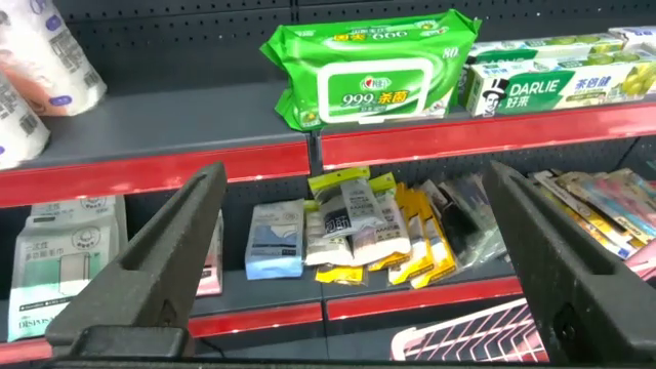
### Measure the bagged tissue roll pack seen at [274, 247] to the white pack seen at [24, 131], straight line.
1. 0.49 m
2. 0.27 m
3. 0.15 m
1

### Distance of the green wipes pack seen at [372, 70] from the lens?
1. 1.00 m
2. 0.34 m
3. 0.59 m
4. 0.20 m
2

### How long is the green wipes pack seen at [372, 70] please?
1. 0.83 m
2. 0.19 m
3. 0.40 m
2

### please estimate depth for the bagged tissue roll pack seen at [274, 247]
1. 2.90 m
2. 0.76 m
3. 1.48 m
2

### In the real world, how wide is the bagged tissue roll pack seen at [274, 247]?
1. 0.26 m
2. 0.12 m
2

### I'm about to grab the green wipes pack seen at [372, 70]. How wide is it?
1. 0.05 m
2. 0.08 m
3. 0.11 m
3

### How big is the bagged tissue roll pack seen at [274, 247] along its longest side?
1. 0.18 m
2. 0.30 m
3. 0.11 m
1

